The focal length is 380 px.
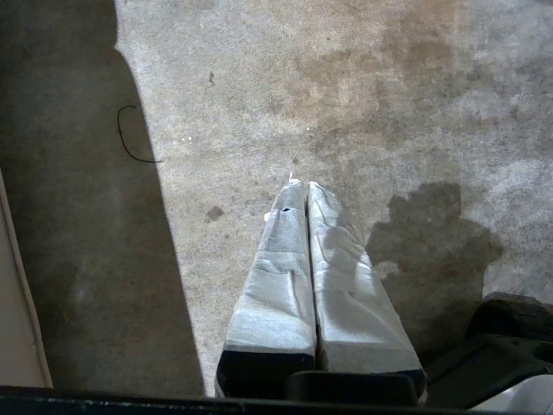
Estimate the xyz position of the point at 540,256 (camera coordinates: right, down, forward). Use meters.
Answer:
(0.385, 0.072, 0.548)

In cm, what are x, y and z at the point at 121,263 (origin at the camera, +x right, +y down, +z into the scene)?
(-23.0, 8.2, 54.3)

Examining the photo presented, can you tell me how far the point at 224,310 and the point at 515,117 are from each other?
1.645 feet

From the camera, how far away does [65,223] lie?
1.763 ft

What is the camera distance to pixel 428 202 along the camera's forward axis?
1.771 feet

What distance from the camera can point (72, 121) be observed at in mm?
527

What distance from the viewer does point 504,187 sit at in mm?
539

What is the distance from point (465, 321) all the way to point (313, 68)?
0.430 metres

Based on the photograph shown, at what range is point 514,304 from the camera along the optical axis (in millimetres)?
502

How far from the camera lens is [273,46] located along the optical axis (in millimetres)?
522

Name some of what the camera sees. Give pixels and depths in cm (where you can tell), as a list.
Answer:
- thin curved dark strand (121,135)
- brownish stain (360,74): 52.5 cm

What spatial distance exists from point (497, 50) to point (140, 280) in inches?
23.83

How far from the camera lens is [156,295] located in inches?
21.53

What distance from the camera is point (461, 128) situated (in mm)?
532

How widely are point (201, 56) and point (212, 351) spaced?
43.0 cm
